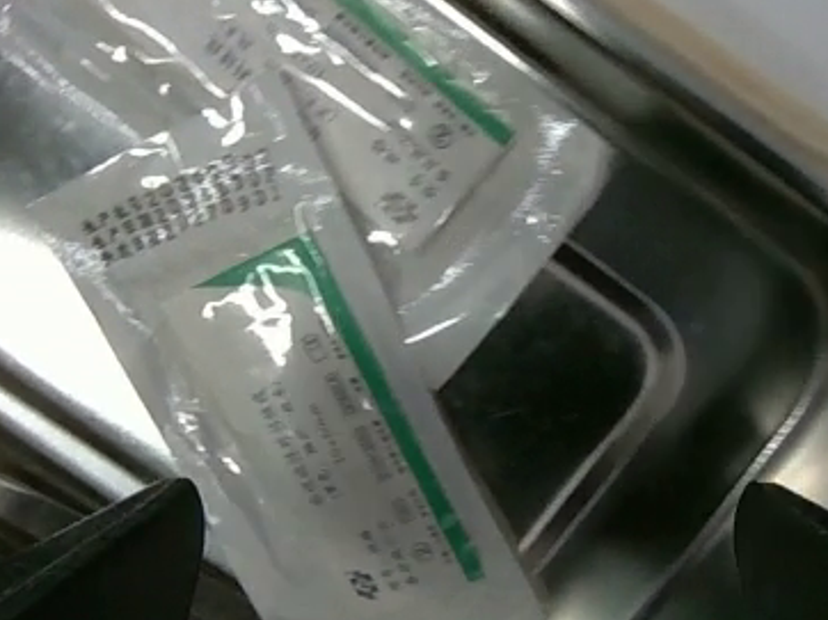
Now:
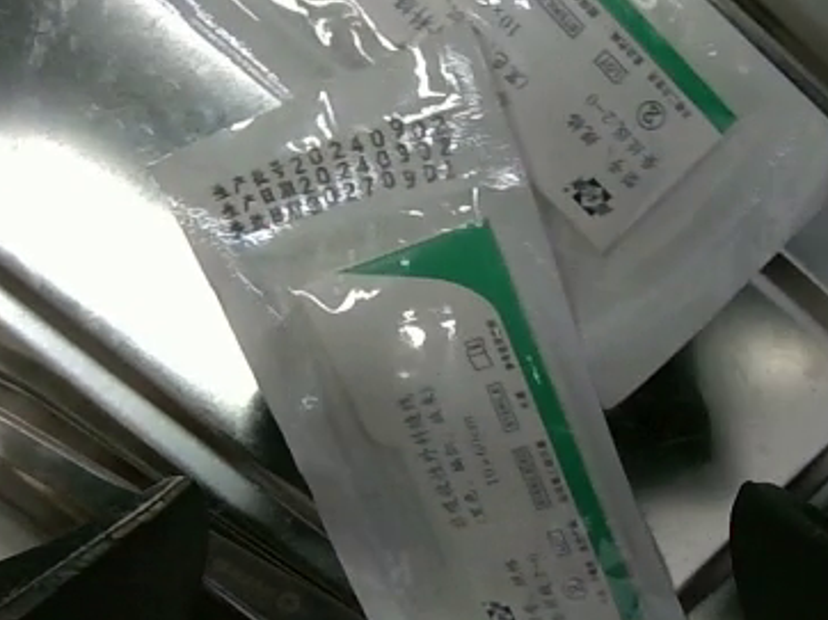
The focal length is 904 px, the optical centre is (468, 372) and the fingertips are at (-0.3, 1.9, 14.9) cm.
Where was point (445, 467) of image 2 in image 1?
[299, 450]
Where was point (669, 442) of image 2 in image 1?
[496, 416]
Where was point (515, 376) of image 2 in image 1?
[348, 364]
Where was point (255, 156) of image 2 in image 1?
[115, 194]
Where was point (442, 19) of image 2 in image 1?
[259, 70]
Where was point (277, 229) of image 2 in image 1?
[140, 255]
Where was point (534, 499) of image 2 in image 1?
[376, 473]
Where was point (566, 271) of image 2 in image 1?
[383, 271]
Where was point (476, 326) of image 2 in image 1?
[310, 323]
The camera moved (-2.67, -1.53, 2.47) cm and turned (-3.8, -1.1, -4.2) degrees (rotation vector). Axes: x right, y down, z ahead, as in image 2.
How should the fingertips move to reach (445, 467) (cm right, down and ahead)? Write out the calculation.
In image 1: (299, 450)
Lens distortion: small
Corrected for the turn = (299, 450) rotated by (3.8, 1.1, 4.2) degrees = (314, 378)
Shift in x = 314 - 445 = -131 px
Pixels from centre = 314 - 468 = -154 px
Depth = (focal length × move right - pixels from centre × move ahead) / shift = (904 × (-2.67) - (-154) × 2.47) / (-131) = (-2413.68 - (-380.38)) / (-131) = -2033.3 / (-131) = 15.5 cm
Right of the camera = (x - centre x) × depth / focal length = (445 - 468) × 15.5 / 904 = -0.4 cm
Down from the camera = (y - centre y) × depth / focal length = (467 - 372) × 15.5 / 904 = 1.6 cm
Offset = (right, down, depth) - fingertips = (-0.4, 1.6, 15.5) - (-0.3, 1.9, 14.9) = (-0.1, -0.3, 0.6) cm
Between the fingers? maybe
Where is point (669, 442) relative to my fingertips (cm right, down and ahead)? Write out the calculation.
In image 1: (496, 416)
Lens distortion: small
Corrected for the turn = (496, 416) rotated by (3.8, 1.1, 4.2) degrees = (512, 359)
Shift in x = 512 - 669 = -157 px
Pixels from centre = 512 - 468 = 44 px
Depth = (focal length × move right - pixels from centre × move ahead) / shift = (904 × (-2.67) - 44 × 2.47) / (-157) = (-2413.68 - 108.68) / (-157) = -2522.36 / (-157) = 16.1 cm
Right of the camera = (x - centre x) × depth / focal length = (669 - 468) × 16.1 / 904 = 3.6 cm
Down from the camera = (y - centre y) × depth / focal length = (442 - 372) × 16.1 / 904 = 1.2 cm
Offset = (right, down, depth) - fingertips = (3.6, 1.2, 16.1) - (-0.3, 1.9, 14.9) = (3.9, -0.7, 1.2) cm
Between the fingers? maybe
